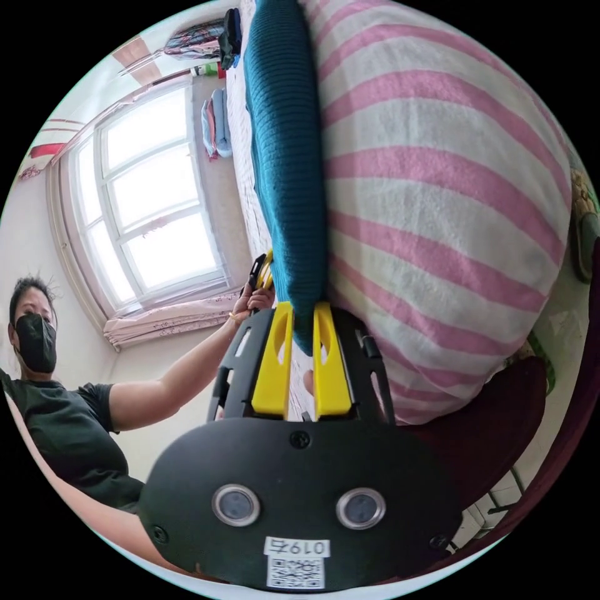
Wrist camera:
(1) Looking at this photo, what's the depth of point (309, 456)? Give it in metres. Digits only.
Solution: 0.04
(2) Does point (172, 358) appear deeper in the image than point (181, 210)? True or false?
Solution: True.
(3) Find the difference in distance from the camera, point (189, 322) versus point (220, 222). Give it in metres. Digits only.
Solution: 0.35
